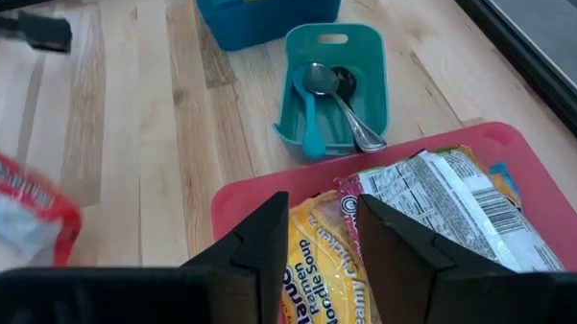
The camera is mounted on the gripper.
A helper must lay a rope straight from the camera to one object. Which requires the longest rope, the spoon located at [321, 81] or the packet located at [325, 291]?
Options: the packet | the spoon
the spoon
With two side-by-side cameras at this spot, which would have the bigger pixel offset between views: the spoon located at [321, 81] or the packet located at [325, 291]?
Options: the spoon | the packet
the packet
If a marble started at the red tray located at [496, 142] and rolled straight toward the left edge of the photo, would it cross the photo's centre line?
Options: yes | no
yes
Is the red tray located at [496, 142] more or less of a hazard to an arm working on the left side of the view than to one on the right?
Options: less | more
less
